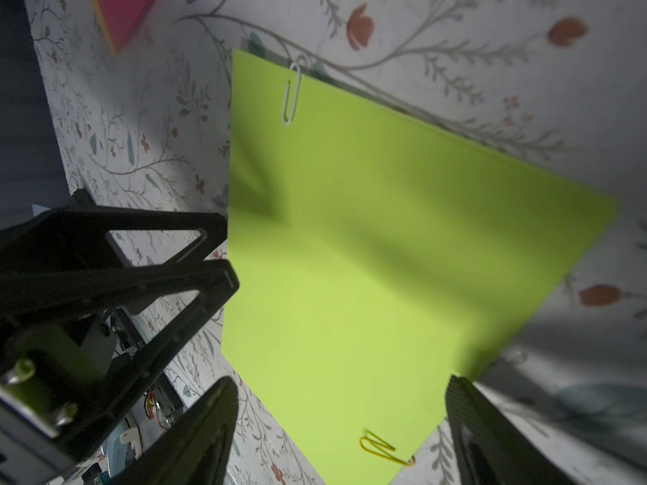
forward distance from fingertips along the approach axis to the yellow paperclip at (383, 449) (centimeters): 1.6
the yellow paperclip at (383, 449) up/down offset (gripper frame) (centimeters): down by 6.2
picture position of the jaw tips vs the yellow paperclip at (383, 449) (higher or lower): higher
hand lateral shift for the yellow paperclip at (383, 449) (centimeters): right by 1.9
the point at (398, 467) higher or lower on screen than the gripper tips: lower
